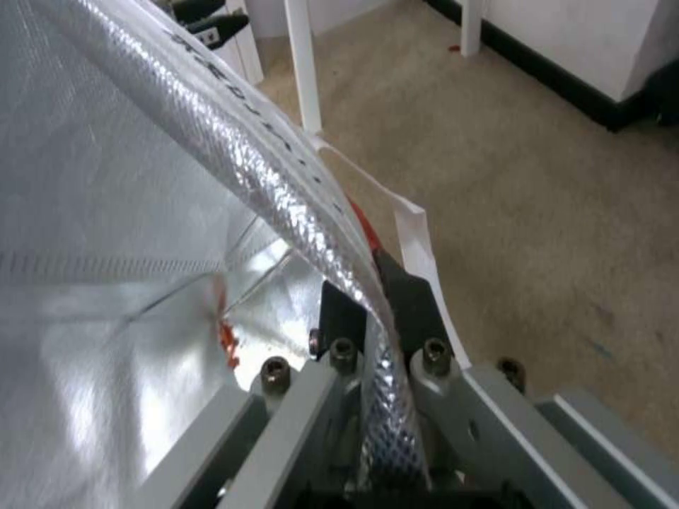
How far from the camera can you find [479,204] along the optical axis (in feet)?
2.38

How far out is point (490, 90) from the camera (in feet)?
3.01

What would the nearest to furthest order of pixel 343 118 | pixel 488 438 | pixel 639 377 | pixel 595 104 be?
1. pixel 488 438
2. pixel 639 377
3. pixel 595 104
4. pixel 343 118

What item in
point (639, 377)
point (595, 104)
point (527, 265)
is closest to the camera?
point (639, 377)

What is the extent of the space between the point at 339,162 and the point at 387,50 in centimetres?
44.2

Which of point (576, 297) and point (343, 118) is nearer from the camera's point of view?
point (576, 297)

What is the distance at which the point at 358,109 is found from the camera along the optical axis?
3.228 feet

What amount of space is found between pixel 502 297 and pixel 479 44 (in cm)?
67.5

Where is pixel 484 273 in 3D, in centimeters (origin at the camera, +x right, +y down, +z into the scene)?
(26.9, 2.3, 63.8)

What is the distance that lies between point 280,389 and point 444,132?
2.837 feet

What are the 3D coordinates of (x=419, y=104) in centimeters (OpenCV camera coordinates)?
(22.1, -31.8, 94.3)

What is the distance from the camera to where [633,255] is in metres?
0.61

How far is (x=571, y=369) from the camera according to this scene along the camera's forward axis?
526mm

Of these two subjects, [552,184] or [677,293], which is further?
[552,184]

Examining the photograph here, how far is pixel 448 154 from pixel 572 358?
0.43m

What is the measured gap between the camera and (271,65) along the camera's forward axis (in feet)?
3.96

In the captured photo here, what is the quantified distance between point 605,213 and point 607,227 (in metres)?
0.03

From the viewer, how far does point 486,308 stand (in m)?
0.60

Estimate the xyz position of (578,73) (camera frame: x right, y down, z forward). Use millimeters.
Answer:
(568, -329, 803)

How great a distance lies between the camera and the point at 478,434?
0.08 m

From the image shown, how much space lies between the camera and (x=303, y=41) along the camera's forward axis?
2.693 feet

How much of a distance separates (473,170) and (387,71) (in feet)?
1.39
